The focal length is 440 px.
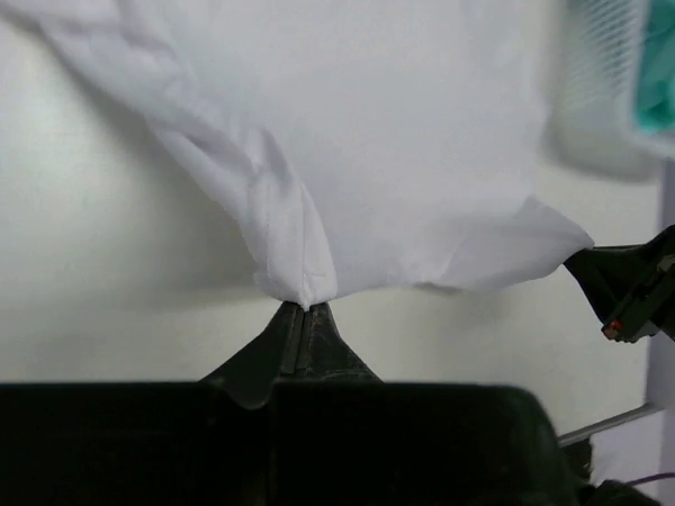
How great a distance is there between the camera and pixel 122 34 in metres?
0.337

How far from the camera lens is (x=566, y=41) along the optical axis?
0.555m

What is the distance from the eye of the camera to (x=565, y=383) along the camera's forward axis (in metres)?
0.632

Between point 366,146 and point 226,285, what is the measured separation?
0.193 m

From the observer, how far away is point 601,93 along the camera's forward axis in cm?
48.7

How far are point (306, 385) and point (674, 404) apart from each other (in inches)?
36.27

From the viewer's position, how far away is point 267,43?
1.278 ft

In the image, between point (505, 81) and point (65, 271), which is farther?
point (505, 81)

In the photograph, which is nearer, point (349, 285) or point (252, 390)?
point (252, 390)

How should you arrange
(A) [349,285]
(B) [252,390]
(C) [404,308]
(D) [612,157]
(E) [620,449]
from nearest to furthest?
(B) [252,390] → (A) [349,285] → (C) [404,308] → (D) [612,157] → (E) [620,449]

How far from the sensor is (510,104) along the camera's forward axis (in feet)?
1.726

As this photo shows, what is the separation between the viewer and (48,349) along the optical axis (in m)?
0.337

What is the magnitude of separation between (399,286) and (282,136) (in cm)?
20.1

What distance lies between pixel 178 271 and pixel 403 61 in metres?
0.304

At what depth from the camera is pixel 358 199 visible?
0.447 metres

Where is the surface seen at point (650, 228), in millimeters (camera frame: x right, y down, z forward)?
(480, -37, 686)

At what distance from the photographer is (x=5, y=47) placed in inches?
12.03

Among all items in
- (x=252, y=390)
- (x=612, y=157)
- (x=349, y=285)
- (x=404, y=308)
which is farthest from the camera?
(x=612, y=157)

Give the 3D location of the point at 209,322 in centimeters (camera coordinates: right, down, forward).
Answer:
(-11.5, 6.2, 39.3)

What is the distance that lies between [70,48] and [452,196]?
1.260ft

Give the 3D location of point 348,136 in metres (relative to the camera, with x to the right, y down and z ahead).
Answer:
(0.010, -0.114, 0.435)

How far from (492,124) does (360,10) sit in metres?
0.199

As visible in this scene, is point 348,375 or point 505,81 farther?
point 505,81
